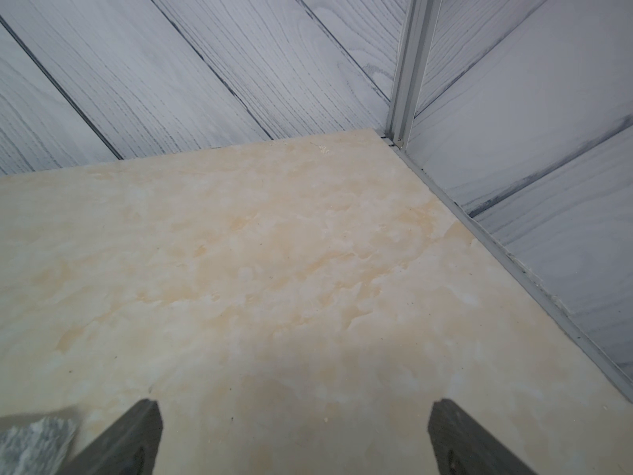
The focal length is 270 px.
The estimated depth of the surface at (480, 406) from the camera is 0.158 meters.
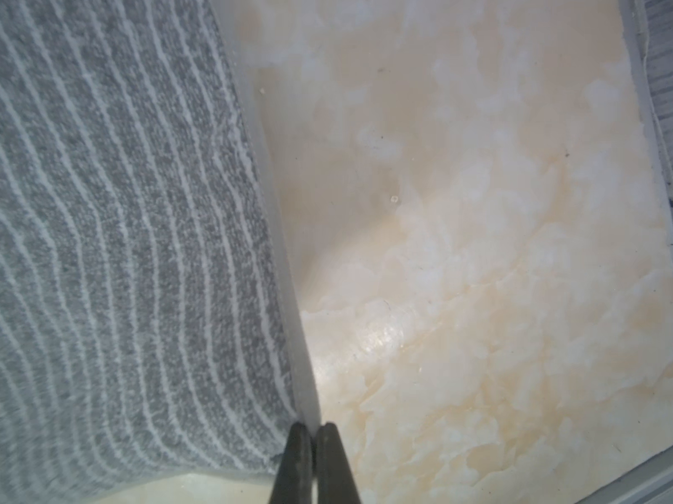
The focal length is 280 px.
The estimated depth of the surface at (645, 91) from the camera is 0.167 meters.
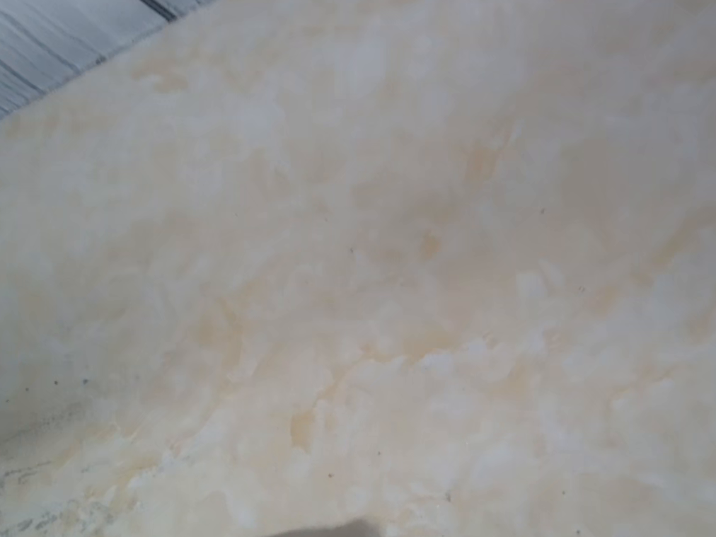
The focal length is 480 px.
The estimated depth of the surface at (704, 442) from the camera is 0.192 meters.
